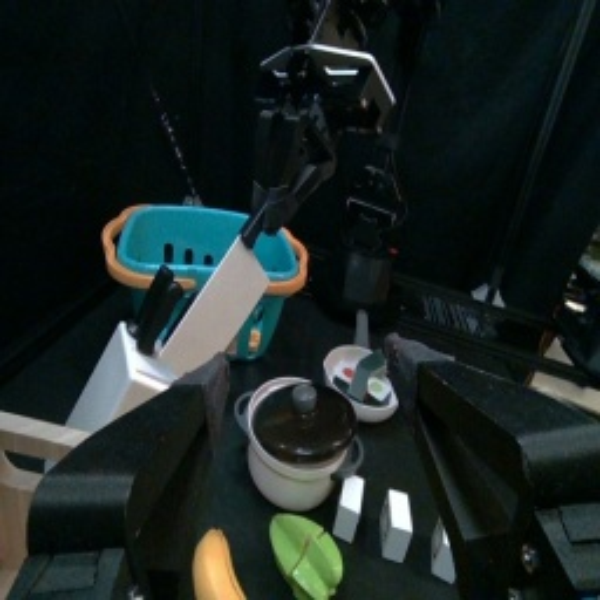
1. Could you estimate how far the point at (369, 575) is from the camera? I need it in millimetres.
Roughly 313 millimetres
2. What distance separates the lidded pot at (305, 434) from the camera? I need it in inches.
Roughly 12.9 inches
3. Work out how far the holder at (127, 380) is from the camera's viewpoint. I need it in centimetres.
Roughly 25.8 centimetres
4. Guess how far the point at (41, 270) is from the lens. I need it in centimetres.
Roughly 43.9 centimetres
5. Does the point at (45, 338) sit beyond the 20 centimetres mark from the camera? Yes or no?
Yes
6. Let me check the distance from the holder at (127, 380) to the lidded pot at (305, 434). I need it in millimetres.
Roughly 152 millimetres
